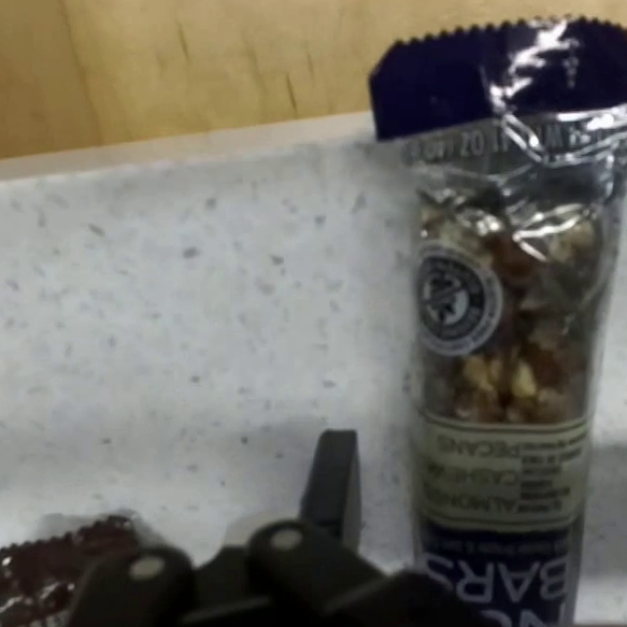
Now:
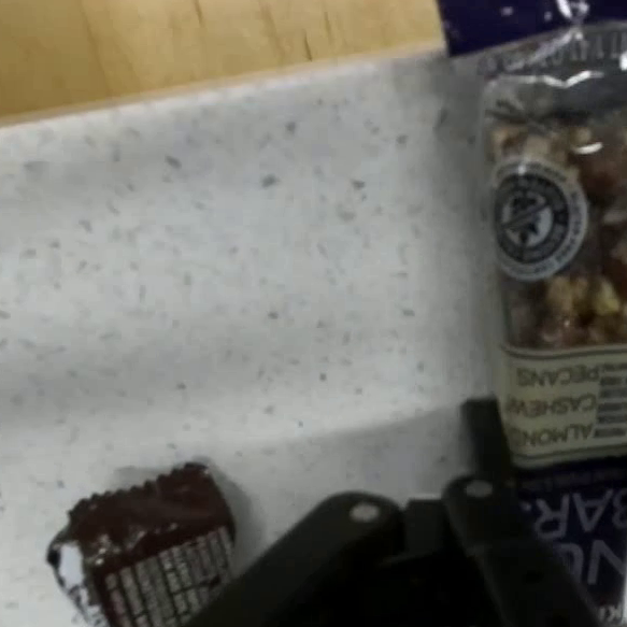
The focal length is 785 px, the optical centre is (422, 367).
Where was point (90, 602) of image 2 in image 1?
out of view
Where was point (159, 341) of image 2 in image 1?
[85, 397]
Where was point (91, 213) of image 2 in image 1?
[19, 274]
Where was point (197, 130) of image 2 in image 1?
[120, 202]
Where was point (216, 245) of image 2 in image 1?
[139, 310]
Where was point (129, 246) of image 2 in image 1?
[55, 307]
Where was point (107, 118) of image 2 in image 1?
[33, 187]
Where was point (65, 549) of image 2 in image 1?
out of view
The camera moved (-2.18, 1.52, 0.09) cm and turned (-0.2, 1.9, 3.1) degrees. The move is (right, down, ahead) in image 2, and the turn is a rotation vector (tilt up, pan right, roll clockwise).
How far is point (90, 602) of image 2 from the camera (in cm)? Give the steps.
Match in image 1: out of view, so can't triangulate
Estimated depth ≈ 15.5 cm
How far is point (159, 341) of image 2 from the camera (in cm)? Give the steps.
Match in image 1: (85, 397)
Lens distortion: small
Corrected for the turn = (85, 397) rotated by (0.2, -1.9, -3.1) degrees = (56, 414)
Disparity in x = 56 - 159 = -103 px
Pixels from centre = 56 - 422 = -366 px
Depth = (focal length × move right - pixels from centre × move ahead) / disparity = (785 × (-2.18) - (-366) × 0.09) / (-103) = (-1711.3 - (-32.94)) / (-103) = -1678.36 / (-103) = 16.3 cm
